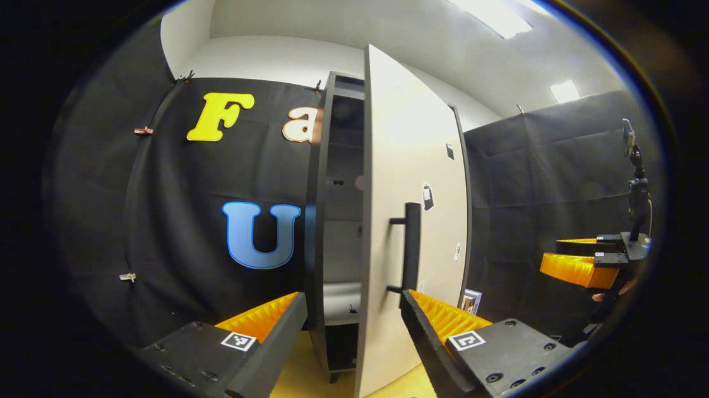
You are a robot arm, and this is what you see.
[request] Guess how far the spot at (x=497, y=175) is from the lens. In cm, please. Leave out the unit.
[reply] 115.2
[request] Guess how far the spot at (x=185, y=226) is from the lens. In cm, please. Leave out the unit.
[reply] 61.8
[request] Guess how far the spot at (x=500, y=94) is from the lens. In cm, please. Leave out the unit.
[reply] 169.9
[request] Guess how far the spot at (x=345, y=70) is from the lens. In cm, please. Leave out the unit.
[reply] 117.3
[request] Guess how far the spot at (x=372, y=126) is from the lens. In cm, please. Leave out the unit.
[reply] 19.4
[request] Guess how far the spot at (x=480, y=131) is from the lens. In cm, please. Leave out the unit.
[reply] 127.3
